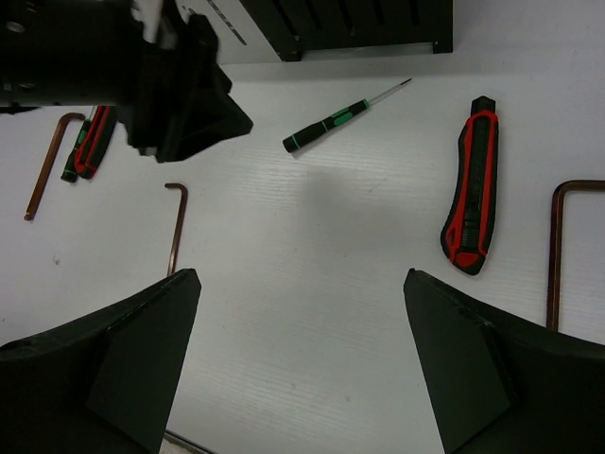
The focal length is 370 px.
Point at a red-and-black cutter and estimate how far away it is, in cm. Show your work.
Location: (467, 232)
Endpoints: (460, 268), (491, 100)
Size in the image = √((491 − 460)² + (268 − 100)²) = 171 px
Real size ≈ 15.3 cm
Depth = focal length × real size / size in the image = 370 × 15.3 / 171 = 33.1 cm
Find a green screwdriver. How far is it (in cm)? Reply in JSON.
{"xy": [312, 132], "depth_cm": 39.4}
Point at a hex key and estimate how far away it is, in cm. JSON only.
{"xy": [574, 184], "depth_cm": 29.8}
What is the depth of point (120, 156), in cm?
51.4
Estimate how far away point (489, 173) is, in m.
0.31
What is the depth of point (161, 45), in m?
0.19
